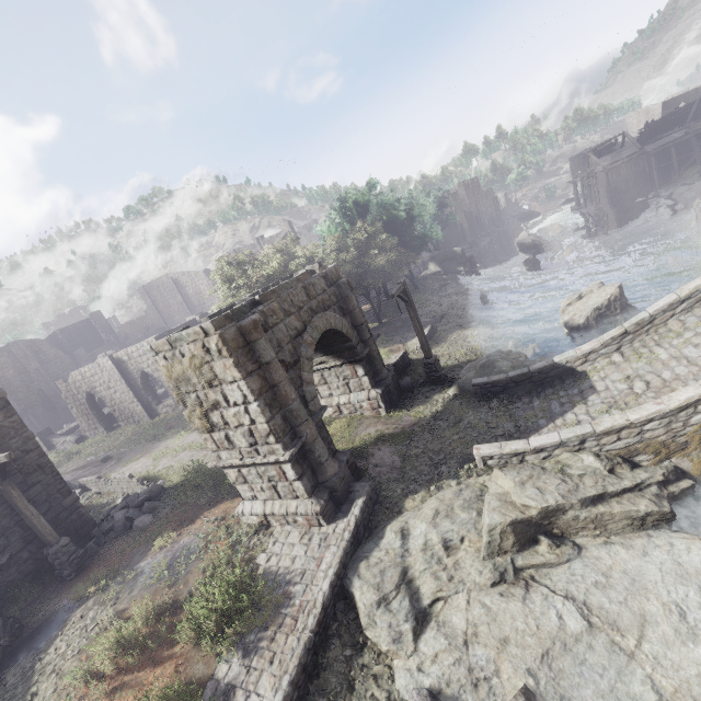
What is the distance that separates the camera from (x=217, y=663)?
7.02m

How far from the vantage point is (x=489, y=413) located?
38.1ft

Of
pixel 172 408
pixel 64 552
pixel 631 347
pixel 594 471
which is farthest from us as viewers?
pixel 172 408

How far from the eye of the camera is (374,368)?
565 inches

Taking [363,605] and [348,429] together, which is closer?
[363,605]

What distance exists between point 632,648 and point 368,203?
36.7m

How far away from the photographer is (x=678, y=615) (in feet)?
19.4

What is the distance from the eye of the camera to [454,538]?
796cm

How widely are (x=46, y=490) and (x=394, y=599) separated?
44.0 feet

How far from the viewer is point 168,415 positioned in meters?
27.0

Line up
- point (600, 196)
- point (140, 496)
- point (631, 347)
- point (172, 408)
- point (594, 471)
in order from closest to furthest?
point (594, 471) → point (631, 347) → point (140, 496) → point (172, 408) → point (600, 196)

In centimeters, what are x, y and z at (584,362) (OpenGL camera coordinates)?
(744, -37, -1115)

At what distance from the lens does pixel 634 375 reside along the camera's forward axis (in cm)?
962

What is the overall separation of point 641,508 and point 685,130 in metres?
66.9

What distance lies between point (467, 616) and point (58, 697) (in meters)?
8.62

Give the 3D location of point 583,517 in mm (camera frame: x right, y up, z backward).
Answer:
(4853, -3483, -7309)

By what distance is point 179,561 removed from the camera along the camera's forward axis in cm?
991

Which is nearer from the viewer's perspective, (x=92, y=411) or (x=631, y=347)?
(x=631, y=347)

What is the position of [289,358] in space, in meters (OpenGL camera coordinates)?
(-1.72, -0.23, -9.91)

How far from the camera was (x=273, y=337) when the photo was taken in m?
9.50

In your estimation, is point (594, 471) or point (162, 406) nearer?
point (594, 471)

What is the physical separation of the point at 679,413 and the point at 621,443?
1.26m

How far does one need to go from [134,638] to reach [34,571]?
7.80 meters
